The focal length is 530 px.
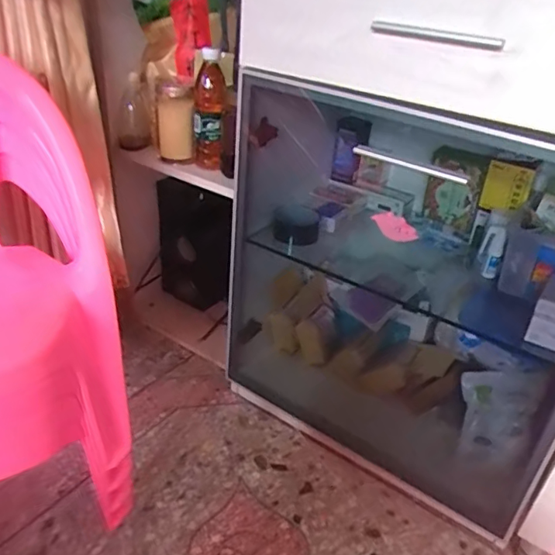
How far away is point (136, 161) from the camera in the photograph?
1.05m

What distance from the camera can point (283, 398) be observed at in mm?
1109

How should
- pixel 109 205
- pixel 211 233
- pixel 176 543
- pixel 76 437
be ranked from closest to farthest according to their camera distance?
pixel 76 437
pixel 176 543
pixel 109 205
pixel 211 233

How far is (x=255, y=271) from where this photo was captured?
3.357 ft

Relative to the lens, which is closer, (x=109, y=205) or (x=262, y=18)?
(x=262, y=18)

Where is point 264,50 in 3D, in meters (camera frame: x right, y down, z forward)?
(-0.018, -0.323, 0.761)

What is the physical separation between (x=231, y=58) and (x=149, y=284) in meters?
0.61

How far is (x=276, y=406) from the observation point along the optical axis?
1.10 metres

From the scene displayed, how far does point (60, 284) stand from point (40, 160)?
0.22 m

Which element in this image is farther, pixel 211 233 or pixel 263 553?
pixel 211 233

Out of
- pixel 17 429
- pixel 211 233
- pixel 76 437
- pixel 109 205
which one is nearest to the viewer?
pixel 17 429

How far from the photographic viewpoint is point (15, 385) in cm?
60.7

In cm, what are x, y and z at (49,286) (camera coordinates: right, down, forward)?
(-31.2, 1.2, 73.0)

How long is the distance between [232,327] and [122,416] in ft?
1.17

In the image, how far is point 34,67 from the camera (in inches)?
32.59

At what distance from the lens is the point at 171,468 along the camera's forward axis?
37.90 inches

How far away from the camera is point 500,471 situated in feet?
3.05

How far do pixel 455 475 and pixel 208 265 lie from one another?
72.2 cm

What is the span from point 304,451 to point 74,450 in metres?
0.42

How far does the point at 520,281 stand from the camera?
0.84 meters

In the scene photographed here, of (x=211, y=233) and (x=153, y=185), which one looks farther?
(x=211, y=233)

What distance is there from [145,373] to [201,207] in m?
0.40

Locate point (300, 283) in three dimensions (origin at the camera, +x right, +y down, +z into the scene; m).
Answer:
(0.046, 0.012, 1.080)
